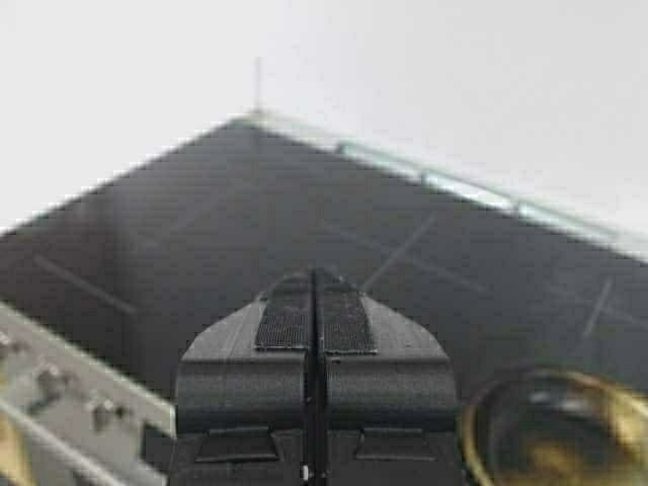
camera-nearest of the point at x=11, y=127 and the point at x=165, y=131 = the point at x=11, y=127
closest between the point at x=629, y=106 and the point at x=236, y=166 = the point at x=629, y=106
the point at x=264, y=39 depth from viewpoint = 101.9 centimetres
